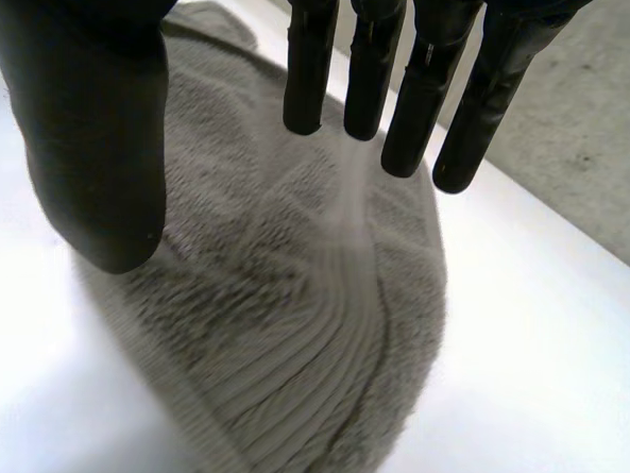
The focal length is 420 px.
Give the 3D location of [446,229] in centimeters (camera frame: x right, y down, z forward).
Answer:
(13.4, -0.8, 43.0)

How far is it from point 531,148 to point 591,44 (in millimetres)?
144

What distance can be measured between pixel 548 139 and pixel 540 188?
69mm

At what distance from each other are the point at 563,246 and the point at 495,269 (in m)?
0.17

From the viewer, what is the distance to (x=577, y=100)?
55.7cm

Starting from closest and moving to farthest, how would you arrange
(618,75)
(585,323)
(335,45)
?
1. (585,323)
2. (618,75)
3. (335,45)

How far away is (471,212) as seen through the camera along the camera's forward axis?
0.48m

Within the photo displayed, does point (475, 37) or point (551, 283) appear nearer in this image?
point (551, 283)

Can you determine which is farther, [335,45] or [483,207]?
[335,45]

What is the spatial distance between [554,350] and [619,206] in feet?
1.01

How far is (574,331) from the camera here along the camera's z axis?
15.21 inches

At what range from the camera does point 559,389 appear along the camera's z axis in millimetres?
324

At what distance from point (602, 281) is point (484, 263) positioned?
7.19 inches

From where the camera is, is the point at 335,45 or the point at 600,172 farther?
the point at 335,45

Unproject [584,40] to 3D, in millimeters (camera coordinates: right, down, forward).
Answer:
(349, -253, 539)

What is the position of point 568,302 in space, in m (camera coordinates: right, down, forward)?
(0.253, 0.066, 0.421)

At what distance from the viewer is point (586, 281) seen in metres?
0.47

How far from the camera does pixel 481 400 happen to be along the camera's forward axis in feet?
0.94

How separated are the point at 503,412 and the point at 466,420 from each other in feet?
0.11

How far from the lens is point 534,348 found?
0.35 m

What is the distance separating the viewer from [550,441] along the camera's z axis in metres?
0.28

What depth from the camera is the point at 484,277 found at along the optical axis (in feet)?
1.29

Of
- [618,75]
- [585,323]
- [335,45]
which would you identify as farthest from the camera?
[335,45]
